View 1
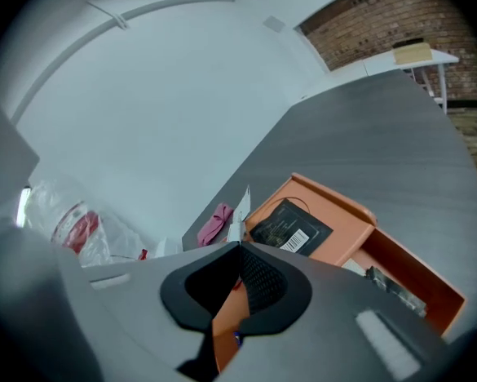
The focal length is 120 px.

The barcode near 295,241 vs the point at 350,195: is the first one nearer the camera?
yes
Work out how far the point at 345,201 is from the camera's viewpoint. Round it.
approximately 10 centimetres
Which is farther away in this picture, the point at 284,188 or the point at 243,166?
the point at 243,166
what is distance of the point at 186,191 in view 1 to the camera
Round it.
approximately 57 centimetres
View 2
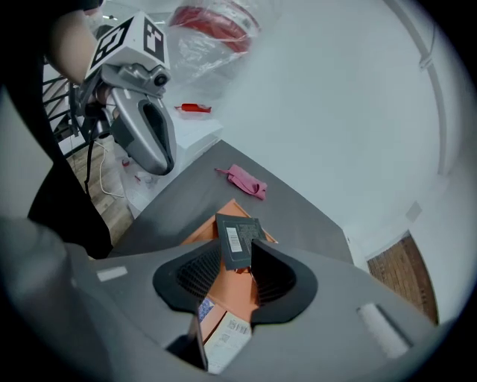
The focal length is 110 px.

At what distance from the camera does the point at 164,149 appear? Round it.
approximately 11 centimetres
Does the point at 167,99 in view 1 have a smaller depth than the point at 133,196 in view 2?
no
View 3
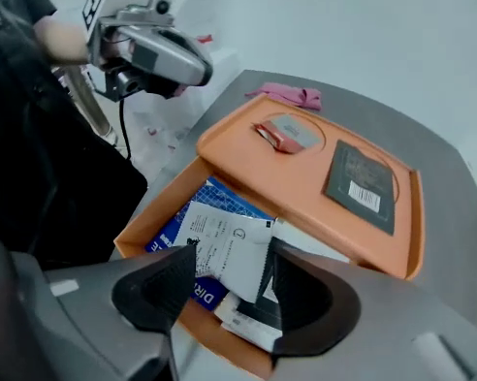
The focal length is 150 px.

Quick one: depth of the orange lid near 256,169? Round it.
approximately 13 centimetres
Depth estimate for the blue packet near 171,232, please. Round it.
approximately 16 centimetres
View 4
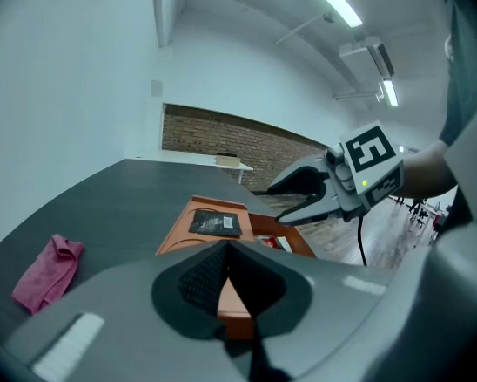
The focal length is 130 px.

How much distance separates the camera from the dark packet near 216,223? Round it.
approximately 24 centimetres
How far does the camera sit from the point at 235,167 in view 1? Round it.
approximately 67 centimetres
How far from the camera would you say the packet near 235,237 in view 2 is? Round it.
approximately 15 centimetres
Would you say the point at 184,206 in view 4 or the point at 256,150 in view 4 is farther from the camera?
the point at 256,150 in view 4
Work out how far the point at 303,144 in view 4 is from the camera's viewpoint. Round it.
approximately 266 centimetres
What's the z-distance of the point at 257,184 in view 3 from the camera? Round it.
approximately 13 centimetres
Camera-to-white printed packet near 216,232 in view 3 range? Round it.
approximately 15 centimetres
